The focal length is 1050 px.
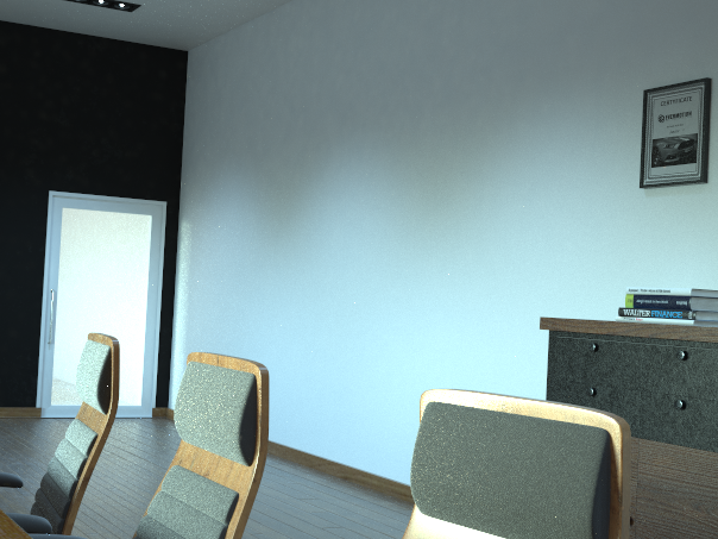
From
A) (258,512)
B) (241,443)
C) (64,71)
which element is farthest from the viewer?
(64,71)

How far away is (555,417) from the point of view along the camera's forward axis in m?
1.54

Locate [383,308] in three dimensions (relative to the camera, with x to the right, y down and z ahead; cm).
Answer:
(16, 27, 724)

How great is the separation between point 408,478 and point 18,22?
19.0 feet

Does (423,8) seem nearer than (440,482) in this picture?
No

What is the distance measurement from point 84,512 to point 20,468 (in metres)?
1.46

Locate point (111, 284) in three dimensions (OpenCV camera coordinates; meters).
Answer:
(-2.43, 0.15, 10.18)

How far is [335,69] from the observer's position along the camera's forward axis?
7989 mm

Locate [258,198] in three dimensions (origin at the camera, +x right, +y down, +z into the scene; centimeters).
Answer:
(-86, -61, 899)

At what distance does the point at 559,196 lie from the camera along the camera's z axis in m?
5.83

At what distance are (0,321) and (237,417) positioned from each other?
26.6ft

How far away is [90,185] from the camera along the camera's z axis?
1005 cm

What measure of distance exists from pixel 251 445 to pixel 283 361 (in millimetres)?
6360

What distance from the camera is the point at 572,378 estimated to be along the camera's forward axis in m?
4.60

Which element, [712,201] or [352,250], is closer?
[712,201]

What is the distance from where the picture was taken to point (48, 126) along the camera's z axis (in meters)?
9.83

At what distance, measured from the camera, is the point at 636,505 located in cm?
426

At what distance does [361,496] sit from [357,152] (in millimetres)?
2445

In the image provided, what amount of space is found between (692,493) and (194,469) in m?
2.39

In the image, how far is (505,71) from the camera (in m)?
6.28

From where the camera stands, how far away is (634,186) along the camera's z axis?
5.37 m

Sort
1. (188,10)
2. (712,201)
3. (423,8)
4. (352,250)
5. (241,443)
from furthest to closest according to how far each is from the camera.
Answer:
1. (188,10)
2. (352,250)
3. (423,8)
4. (712,201)
5. (241,443)

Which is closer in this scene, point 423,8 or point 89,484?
point 89,484
